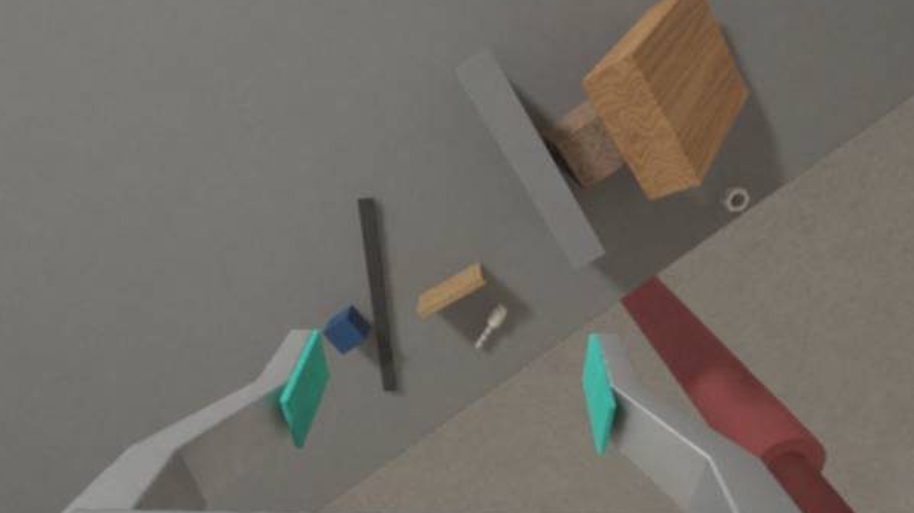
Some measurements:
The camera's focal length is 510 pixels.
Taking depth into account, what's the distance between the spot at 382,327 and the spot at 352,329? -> 35 mm
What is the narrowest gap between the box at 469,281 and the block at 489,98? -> 72 mm
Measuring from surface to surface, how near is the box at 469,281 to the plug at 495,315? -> 38 mm
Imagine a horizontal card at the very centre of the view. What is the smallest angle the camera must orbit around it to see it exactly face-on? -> 19°
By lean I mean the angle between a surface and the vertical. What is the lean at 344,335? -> 90°
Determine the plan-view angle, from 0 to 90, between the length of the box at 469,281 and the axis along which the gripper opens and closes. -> 31°
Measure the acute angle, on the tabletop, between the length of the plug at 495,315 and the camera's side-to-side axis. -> 61°
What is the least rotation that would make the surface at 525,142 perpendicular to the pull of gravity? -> 0°
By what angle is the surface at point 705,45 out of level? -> 47°
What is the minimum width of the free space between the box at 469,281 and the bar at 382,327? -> 33 mm
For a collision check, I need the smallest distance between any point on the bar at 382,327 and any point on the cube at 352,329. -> 5 mm
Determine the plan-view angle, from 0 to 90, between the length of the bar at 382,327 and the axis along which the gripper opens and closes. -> 88°
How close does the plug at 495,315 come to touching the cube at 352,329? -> 105 mm
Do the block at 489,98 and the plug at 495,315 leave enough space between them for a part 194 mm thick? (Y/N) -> N
